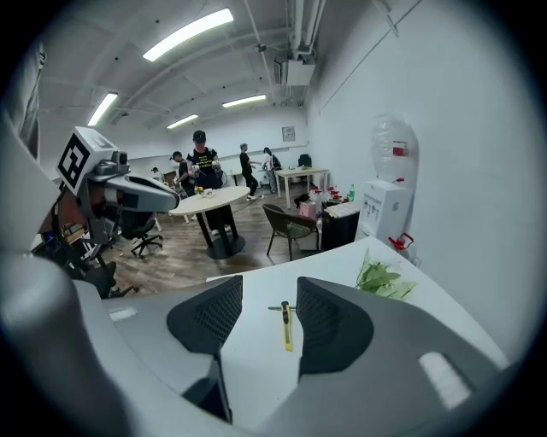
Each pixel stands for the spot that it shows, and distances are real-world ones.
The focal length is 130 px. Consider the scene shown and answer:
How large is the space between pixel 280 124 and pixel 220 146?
2.40 m

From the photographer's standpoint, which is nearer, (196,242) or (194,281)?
(194,281)

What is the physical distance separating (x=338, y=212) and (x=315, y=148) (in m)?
2.97

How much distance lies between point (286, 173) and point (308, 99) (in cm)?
262.9

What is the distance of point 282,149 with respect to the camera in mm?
4513

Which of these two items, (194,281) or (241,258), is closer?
(194,281)

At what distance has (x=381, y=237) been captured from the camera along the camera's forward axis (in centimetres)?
84.0

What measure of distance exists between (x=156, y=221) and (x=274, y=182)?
11.188 ft

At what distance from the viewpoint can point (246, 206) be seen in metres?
3.23

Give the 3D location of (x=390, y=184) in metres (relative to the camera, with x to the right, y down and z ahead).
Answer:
(0.848, -0.219, 0.730)

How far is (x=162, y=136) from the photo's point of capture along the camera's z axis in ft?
12.33

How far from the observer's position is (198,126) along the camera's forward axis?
4.12 metres

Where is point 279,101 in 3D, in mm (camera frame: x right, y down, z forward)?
(232, -3852, 3576)

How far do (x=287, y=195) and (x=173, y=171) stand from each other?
555.8cm

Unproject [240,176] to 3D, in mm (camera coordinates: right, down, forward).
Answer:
(-1262, -1554, 4979)

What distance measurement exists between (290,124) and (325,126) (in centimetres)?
227.2

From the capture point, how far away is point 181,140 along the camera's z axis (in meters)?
4.33

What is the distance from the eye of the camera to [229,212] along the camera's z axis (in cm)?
175.2

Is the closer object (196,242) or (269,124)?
(196,242)

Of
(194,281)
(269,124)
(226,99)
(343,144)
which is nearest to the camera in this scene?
(194,281)

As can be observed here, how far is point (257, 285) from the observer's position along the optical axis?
0.32 metres

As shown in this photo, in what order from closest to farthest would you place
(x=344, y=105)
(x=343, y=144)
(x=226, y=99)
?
(x=344, y=105), (x=343, y=144), (x=226, y=99)

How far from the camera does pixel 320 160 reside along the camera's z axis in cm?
320.1
